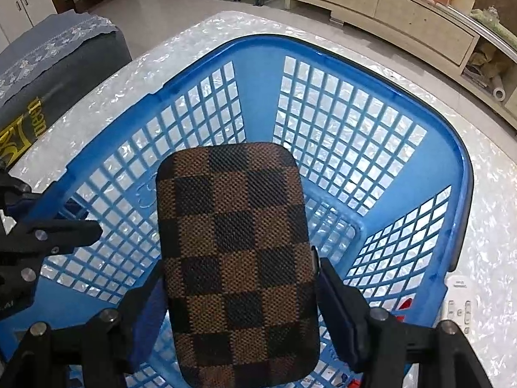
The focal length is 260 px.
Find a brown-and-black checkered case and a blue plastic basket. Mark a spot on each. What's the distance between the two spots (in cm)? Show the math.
Brown-and-black checkered case: pixel (237, 267), depth ≈ 9.5 cm
Blue plastic basket: pixel (461, 183), depth ≈ 10.2 cm
Gap across the image ≈ 12.3 cm
Depth gap = 10.2 − 9.5 = 0.7 cm
Total distance = √(gap across the image² + depth gap²) = √(12.3² + 0.7²) = 12.3 cm
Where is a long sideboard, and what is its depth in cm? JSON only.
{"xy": [411, 13], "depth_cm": 87.7}
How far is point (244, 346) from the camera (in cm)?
8.8
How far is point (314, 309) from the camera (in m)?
0.093
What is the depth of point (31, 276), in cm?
7.6
